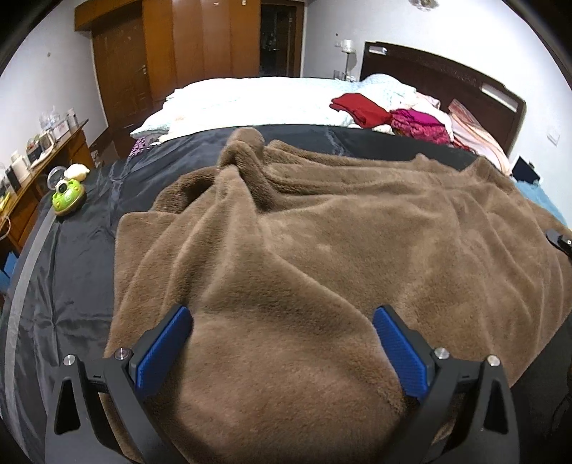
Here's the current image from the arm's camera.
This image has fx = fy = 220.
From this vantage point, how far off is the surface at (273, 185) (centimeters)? 18.7 centimeters
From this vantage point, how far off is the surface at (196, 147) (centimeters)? 30.4 centimeters
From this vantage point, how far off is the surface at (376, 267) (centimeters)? 13.0 centimeters
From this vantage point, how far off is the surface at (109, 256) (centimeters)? 17.5 centimeters
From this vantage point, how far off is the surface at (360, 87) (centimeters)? 125.8 centimeters
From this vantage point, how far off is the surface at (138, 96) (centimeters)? 222.2 centimeters
